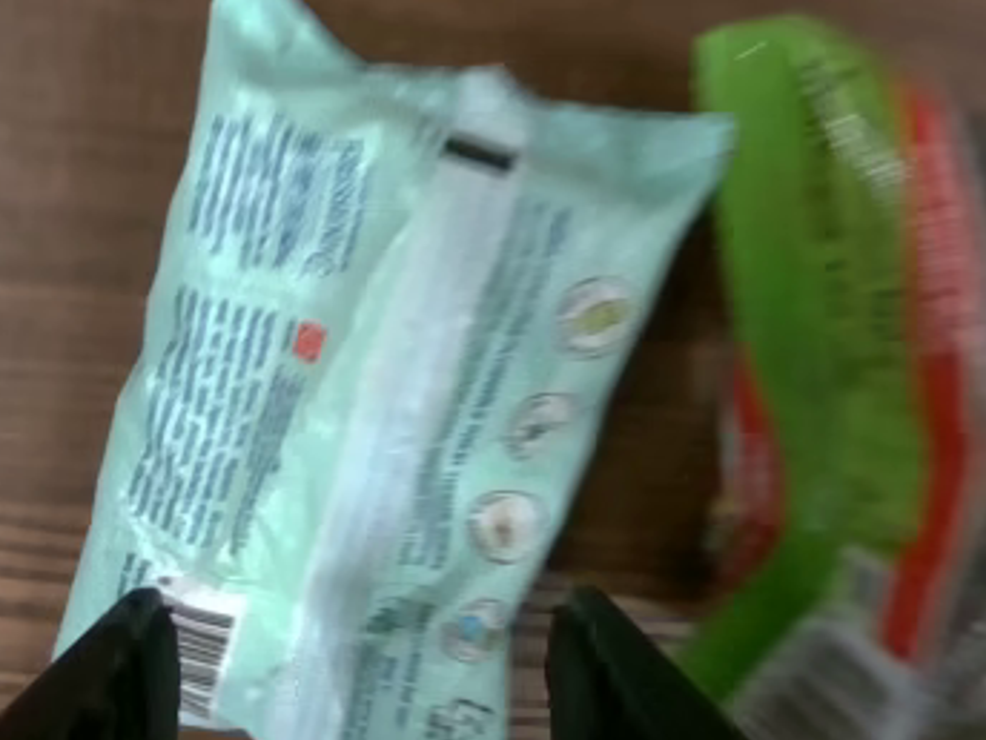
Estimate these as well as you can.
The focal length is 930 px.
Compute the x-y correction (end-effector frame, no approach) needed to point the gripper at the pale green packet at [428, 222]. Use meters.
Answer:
0.009 m to the right, 0.025 m up
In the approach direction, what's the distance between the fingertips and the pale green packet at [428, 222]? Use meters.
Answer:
approx. 0.054 m
